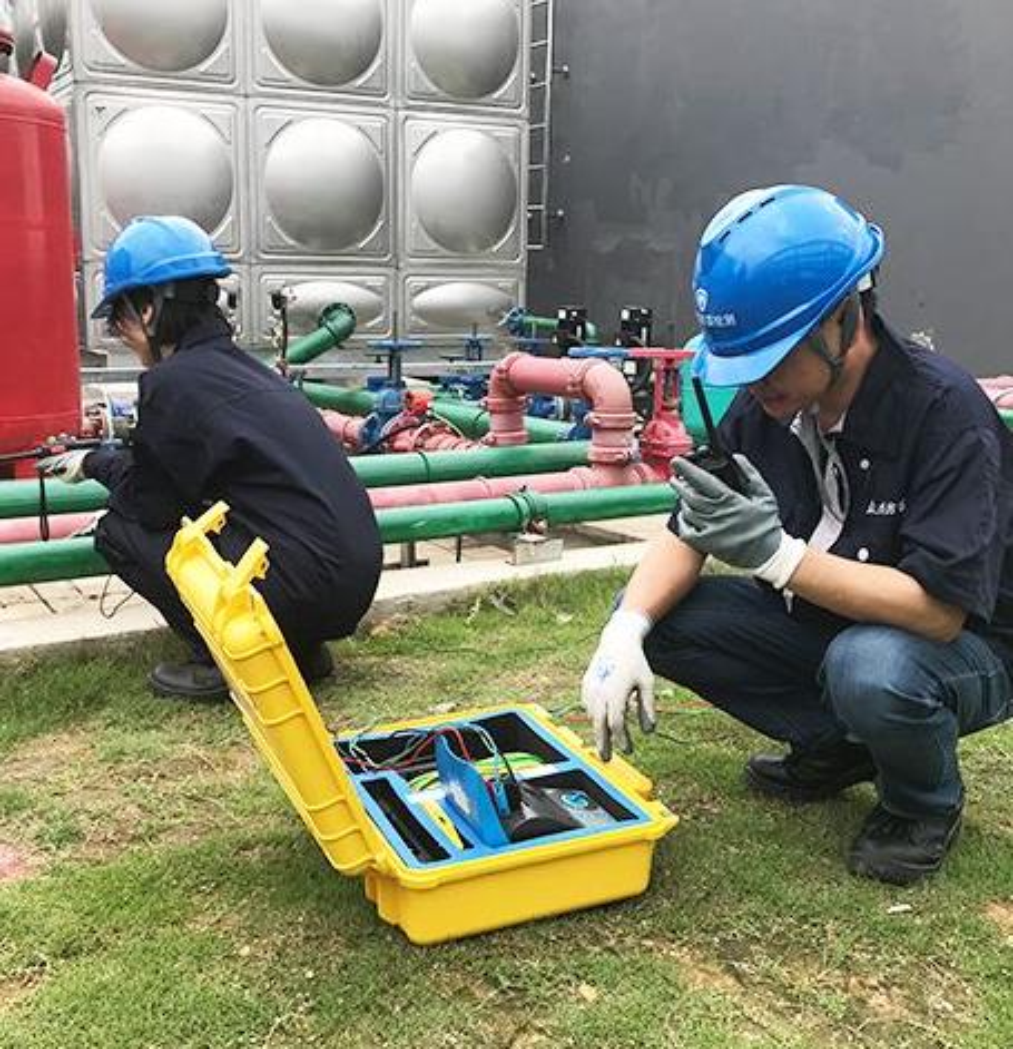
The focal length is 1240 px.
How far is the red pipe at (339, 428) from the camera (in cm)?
582.2
